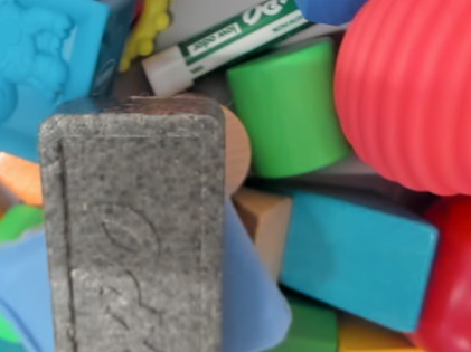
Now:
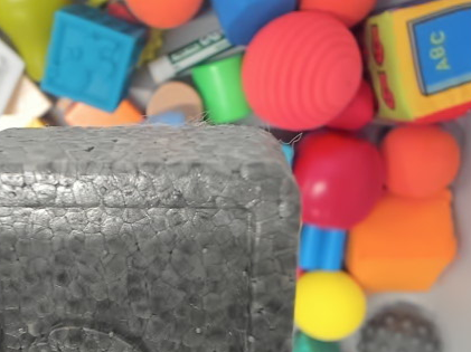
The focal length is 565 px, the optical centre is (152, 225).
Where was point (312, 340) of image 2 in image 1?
out of view
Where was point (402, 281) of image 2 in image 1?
out of view
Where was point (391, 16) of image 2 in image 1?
out of view
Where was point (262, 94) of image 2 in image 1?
[391, 126]
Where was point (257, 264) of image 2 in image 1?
moved
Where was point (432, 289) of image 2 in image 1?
out of view
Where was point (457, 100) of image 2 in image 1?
out of view
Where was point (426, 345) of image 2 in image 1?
out of view
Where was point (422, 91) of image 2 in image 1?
out of view
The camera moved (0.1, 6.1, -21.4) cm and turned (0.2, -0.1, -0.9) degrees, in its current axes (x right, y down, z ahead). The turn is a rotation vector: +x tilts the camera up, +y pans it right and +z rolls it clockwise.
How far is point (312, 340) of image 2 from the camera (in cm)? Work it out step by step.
Match in image 1: out of view, so can't triangulate
Depth by eye ≈ 50.2 cm
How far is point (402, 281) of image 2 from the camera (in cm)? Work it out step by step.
Match in image 1: out of view, so can't triangulate
Depth by eye ≈ 49.2 cm
